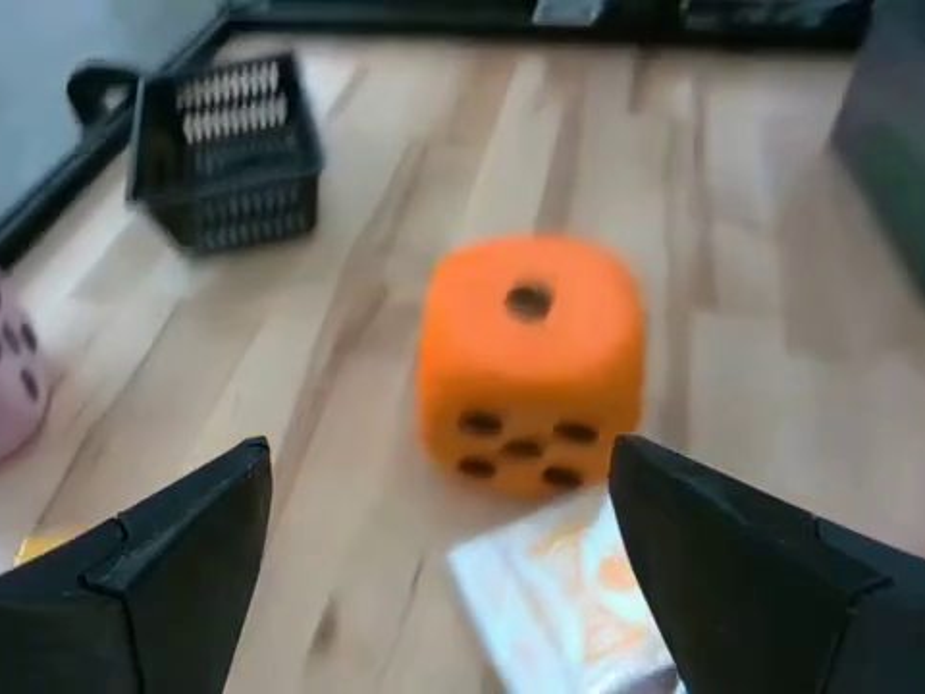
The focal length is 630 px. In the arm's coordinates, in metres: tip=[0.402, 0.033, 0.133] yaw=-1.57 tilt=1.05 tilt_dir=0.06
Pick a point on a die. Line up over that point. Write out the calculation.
Die: at (530, 357)
Going straight down, the gripper lands at: (459, 672)
Error right in the picture ≈ 0.030 m
Error up in the picture ≈ 0.079 m
Picture right, in the arm's axes = (cos(yaw), sin(yaw)) = (cos(-1.57), sin(-1.57)) = (0.001, -1.000)
Picture up, in the arm's axes = (-sin(yaw), cos(yaw)) = (1.000, 0.001)
Move = error right × picture right + error up × picture up = 0.030 × (0.001, -1.000) + 0.079 × (1.000, 0.001) = (0.079, -0.030) m
New position = tip + move = (0.402, 0.033) + (0.079, -0.030) = (0.481, 0.003) m
Distance to move = √(0.079² + (-0.030)²) = 0.085 m
Lined up before moving (within 0.02 m)? 0.085 ≥ 0.02, so no
